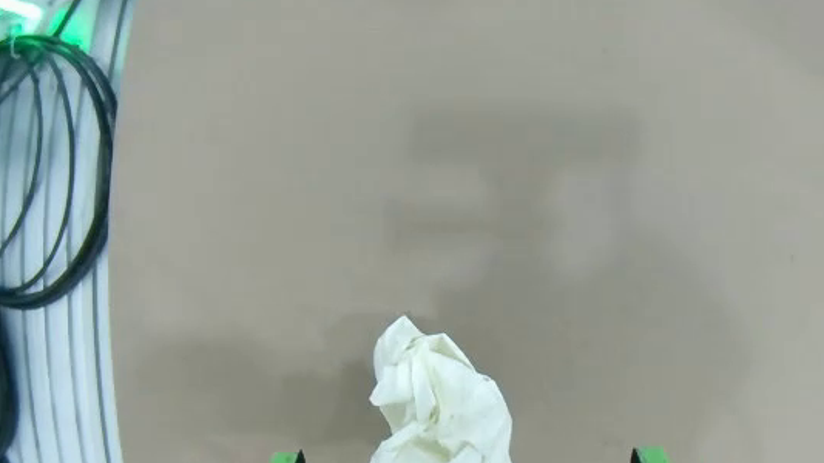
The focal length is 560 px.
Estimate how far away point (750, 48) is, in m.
0.182
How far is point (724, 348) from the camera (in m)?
0.195
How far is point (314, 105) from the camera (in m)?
0.191
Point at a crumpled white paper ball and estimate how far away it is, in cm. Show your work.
Pixel: (440, 439)
Opposite edges: (383, 416), (512, 428)
Apparent span = √((512 − 383)² + (428 − 416)²) = 130 px
True span ≈ 4.3 cm
Depth = focal length × true span ÷ apparent span = 560 × 4.3 ÷ 130 = 18.5 cm
